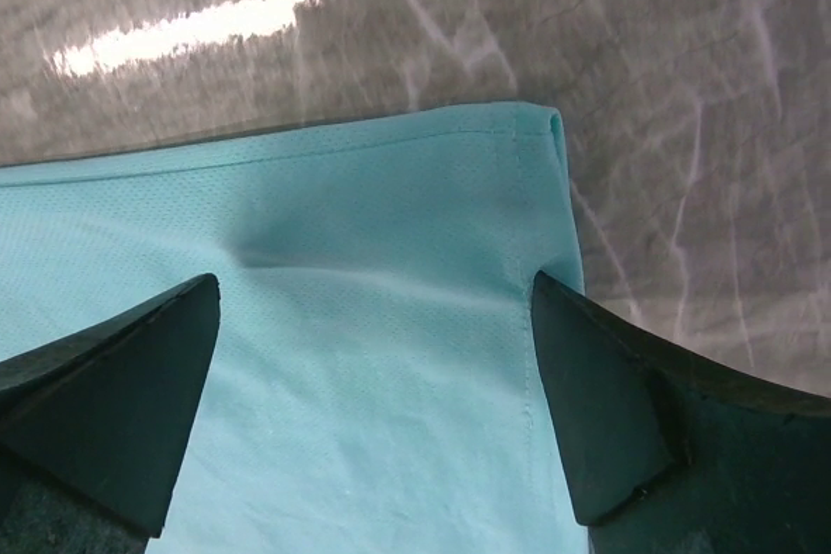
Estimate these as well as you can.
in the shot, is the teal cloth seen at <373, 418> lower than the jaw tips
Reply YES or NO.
YES

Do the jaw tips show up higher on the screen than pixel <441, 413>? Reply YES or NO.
YES

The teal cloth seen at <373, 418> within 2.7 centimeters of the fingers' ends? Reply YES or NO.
NO

